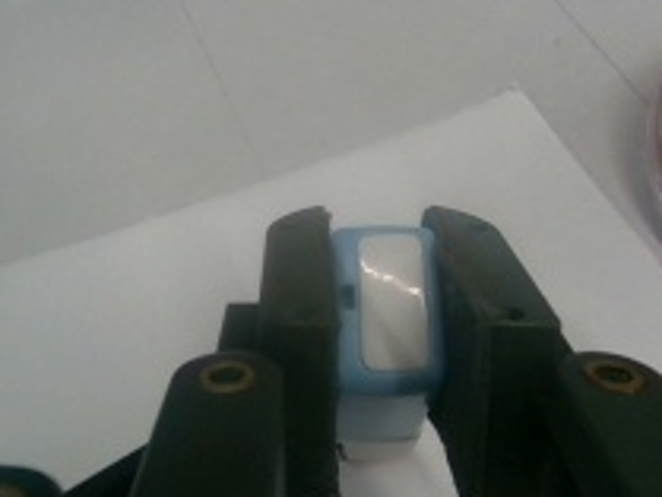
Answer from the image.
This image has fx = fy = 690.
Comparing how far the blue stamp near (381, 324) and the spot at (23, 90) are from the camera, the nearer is the blue stamp near (381, 324).
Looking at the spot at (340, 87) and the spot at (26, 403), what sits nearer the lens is the spot at (26, 403).
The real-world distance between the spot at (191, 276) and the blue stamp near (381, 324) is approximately 6.6 centimeters.
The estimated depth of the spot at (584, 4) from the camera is 18.2 centimeters.
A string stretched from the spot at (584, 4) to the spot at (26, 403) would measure 16.5 centimeters.
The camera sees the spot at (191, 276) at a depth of 14.4 centimeters.
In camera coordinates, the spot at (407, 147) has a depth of 16.0 centimeters.
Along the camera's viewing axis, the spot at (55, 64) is 17.3 centimeters out.
